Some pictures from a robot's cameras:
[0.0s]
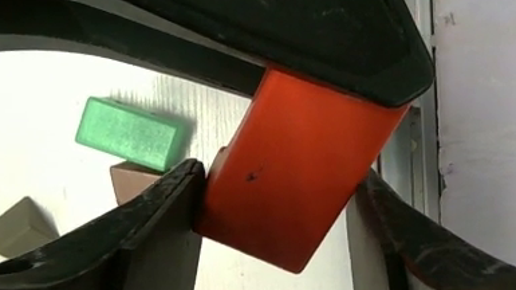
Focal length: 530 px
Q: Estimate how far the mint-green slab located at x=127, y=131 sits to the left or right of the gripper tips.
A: left: 9.7 cm
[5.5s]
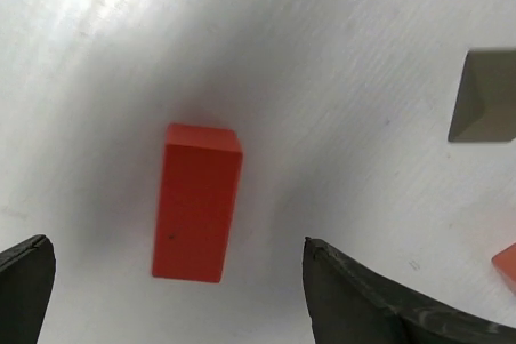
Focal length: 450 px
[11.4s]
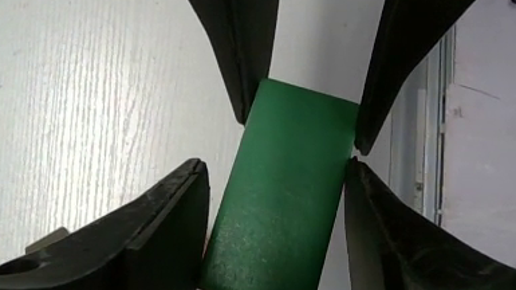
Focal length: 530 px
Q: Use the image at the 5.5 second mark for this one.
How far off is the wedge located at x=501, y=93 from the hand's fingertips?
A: 13.9 cm
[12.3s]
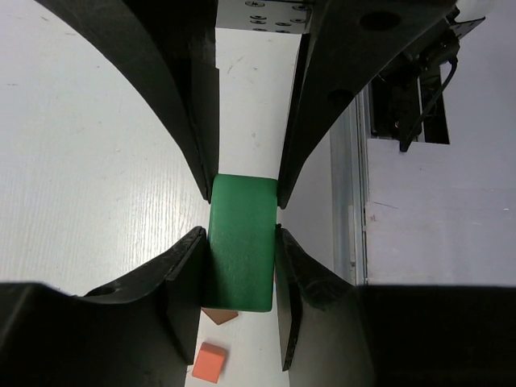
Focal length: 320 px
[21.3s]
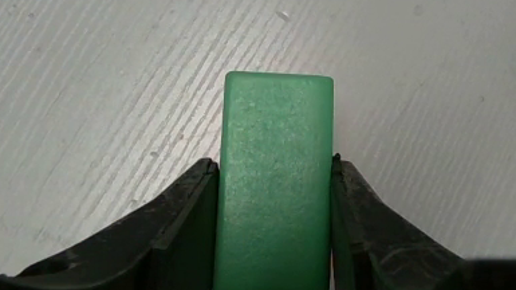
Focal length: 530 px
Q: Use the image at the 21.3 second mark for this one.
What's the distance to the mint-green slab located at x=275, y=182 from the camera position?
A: 13.7 cm
